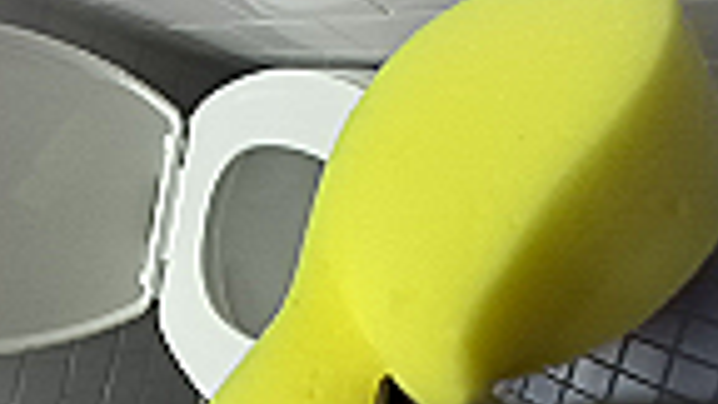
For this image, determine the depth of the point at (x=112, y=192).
54.8 centimetres
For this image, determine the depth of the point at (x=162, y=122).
57.2 centimetres
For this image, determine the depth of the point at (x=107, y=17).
58.4 centimetres
